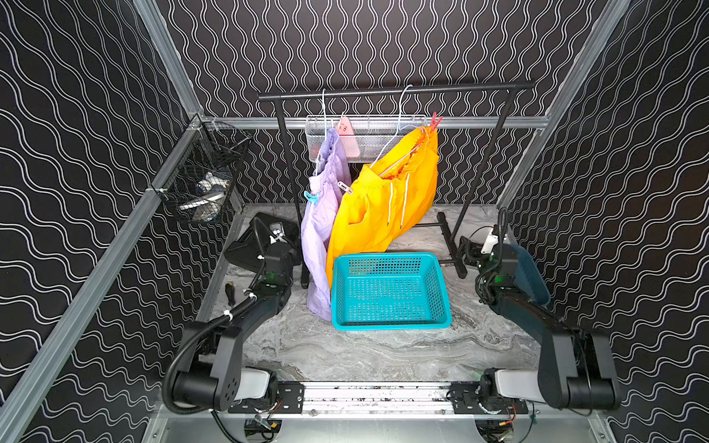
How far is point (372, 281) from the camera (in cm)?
99.3
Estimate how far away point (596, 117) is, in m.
0.772
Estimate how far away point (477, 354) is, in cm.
84.4
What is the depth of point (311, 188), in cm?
59.8
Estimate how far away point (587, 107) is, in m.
0.813
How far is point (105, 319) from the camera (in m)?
0.593
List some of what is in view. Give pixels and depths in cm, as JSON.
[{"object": "white clothespin", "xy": [341, 185], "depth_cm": 63.4}, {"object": "red clothespin", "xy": [435, 123], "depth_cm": 79.3}, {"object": "orange shorts", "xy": [387, 200], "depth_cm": 80.6}, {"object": "pink object in basket", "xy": [348, 141], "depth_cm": 87.9}, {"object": "teal plastic basket", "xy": [371, 291], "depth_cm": 97.2}, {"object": "black wire basket", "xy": [197, 189], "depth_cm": 86.0}]
